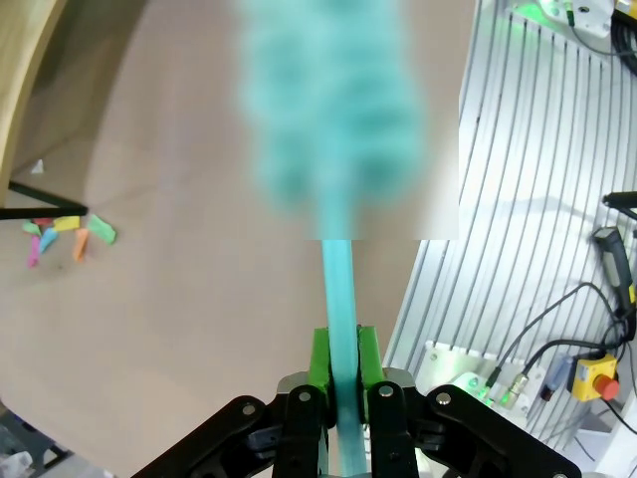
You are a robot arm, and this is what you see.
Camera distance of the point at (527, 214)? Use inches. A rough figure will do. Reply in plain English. The point at (527, 214) lies at roughly 20 inches from the camera.
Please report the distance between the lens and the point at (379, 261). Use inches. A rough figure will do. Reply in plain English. The distance between the lens and the point at (379, 261) is 15 inches.
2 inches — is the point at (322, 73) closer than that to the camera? no
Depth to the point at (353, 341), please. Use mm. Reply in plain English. From the lens, the point at (353, 341) is about 119 millimetres away.
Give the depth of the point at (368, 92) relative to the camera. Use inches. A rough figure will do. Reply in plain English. The camera sees the point at (368, 92) at a depth of 4 inches.
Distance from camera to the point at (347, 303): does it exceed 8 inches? no
